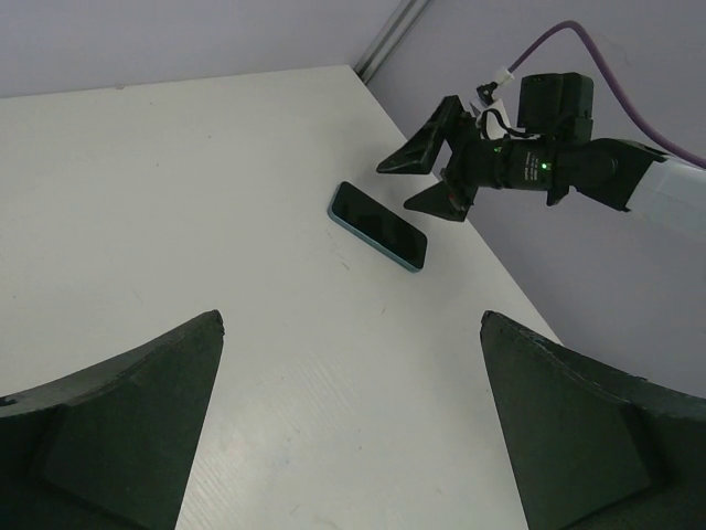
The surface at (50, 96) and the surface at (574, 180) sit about 0.506 m from each other.
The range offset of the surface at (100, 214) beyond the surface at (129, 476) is 0.280 m.
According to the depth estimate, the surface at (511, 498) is 0.490 m from the camera.
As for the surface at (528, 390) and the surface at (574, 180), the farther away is the surface at (574, 180).
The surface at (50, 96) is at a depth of 0.393 m.
